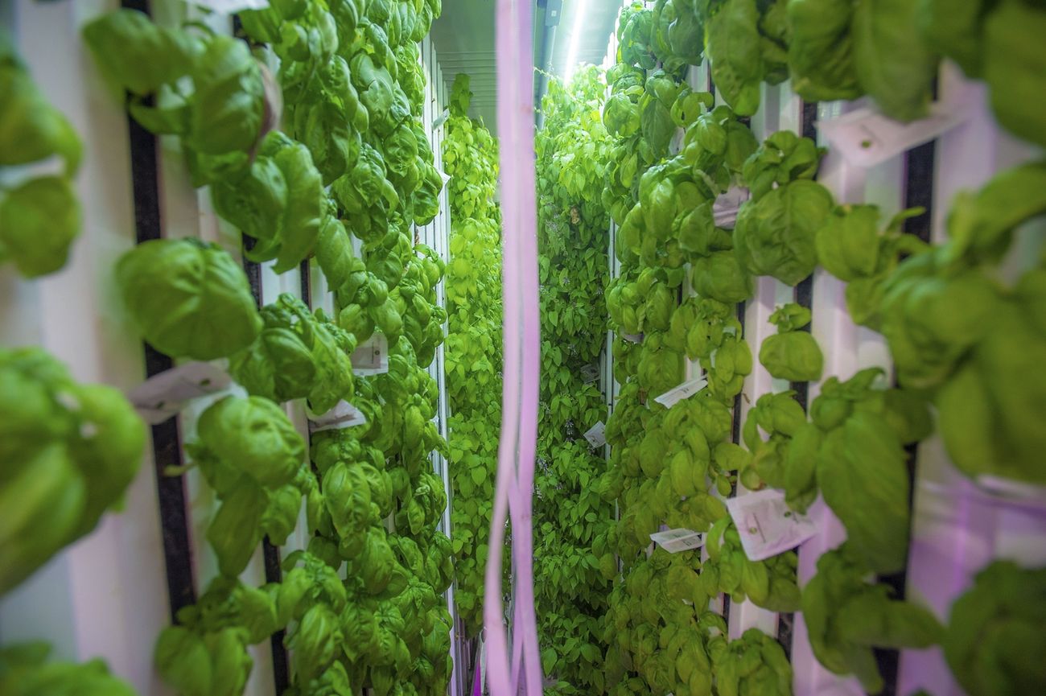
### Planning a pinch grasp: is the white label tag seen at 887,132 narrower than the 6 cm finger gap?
Yep

